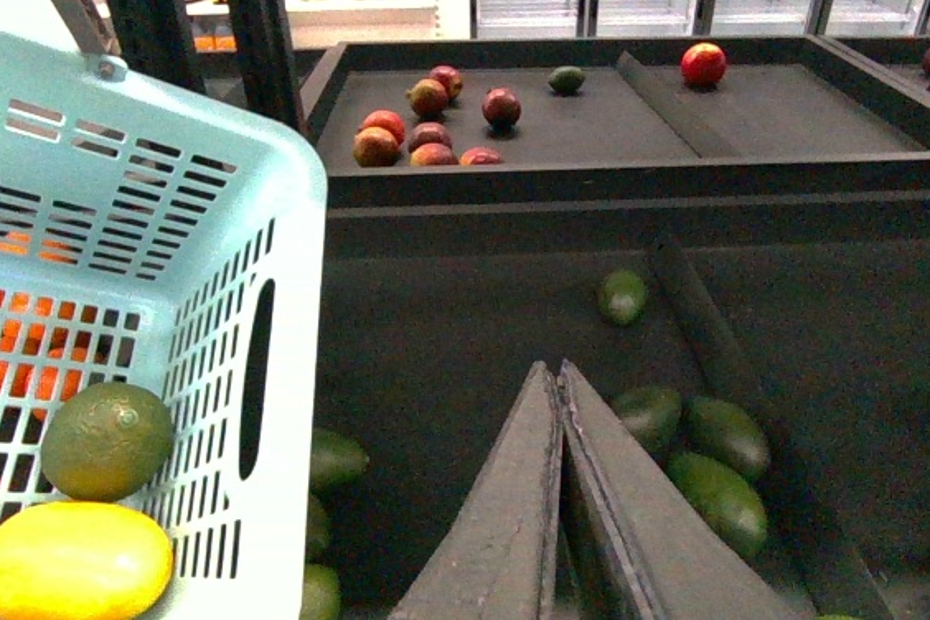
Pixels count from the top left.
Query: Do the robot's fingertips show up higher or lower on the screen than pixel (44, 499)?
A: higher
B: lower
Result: A
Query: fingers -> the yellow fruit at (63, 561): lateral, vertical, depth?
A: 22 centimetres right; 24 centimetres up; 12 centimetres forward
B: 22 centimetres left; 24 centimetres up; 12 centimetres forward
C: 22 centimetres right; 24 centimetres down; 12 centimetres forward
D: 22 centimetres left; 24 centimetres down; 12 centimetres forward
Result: D
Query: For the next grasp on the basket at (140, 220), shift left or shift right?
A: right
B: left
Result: B
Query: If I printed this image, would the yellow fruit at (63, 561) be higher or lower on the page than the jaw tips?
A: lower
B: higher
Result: A
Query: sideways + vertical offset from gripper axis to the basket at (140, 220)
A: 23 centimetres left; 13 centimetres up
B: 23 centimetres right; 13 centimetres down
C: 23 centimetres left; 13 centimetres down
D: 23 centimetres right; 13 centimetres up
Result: C
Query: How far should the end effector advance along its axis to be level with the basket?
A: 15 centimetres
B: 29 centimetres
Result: B
